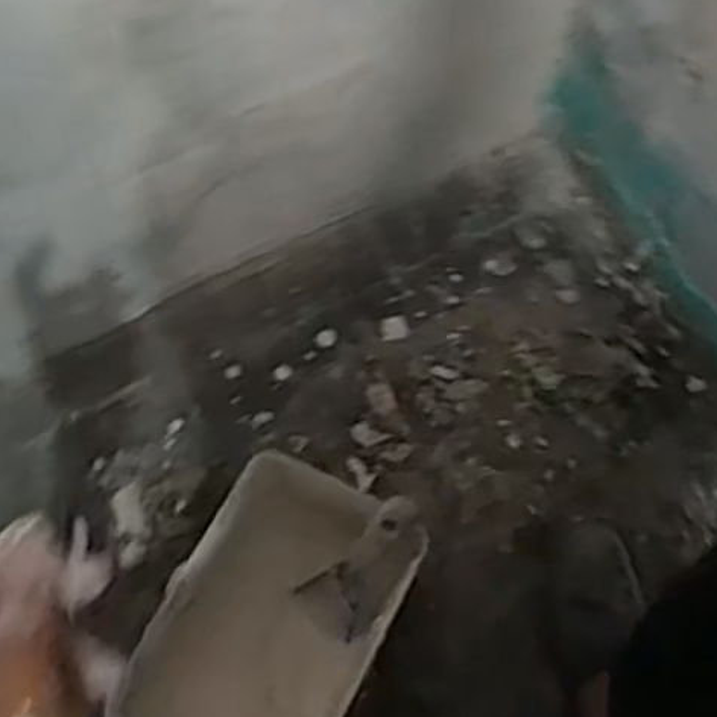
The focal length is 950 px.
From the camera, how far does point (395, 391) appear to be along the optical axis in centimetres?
94.9

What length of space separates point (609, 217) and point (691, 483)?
0.295 metres

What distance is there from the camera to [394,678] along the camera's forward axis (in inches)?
34.58

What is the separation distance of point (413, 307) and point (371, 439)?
157 mm

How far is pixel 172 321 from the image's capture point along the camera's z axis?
96.7 centimetres

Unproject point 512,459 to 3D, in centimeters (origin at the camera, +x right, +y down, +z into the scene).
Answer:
(15.4, 10.0, 94.7)

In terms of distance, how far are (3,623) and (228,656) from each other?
1.871 ft

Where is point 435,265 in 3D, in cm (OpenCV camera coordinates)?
(8.4, -10.2, 102.8)

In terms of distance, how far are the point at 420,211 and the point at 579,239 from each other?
7.02 inches

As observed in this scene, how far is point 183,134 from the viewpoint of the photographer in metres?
0.765

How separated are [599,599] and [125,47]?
61.5 centimetres

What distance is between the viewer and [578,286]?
1017 millimetres

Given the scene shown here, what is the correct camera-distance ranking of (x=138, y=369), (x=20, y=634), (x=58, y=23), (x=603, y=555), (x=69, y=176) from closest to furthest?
(x=20, y=634) → (x=58, y=23) → (x=69, y=176) → (x=603, y=555) → (x=138, y=369)

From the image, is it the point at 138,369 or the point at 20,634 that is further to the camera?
the point at 138,369

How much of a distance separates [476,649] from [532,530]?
118 millimetres

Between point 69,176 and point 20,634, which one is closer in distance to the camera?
point 20,634

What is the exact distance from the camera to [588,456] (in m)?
0.944

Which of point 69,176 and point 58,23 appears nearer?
point 58,23

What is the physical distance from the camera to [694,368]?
98.7 cm

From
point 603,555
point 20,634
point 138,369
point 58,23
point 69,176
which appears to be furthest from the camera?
point 138,369

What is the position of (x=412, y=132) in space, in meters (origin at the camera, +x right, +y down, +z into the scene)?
(0.059, -0.246, 1.016)

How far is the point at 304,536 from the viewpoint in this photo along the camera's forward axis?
2.973 feet

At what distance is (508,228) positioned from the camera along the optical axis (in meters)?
1.032
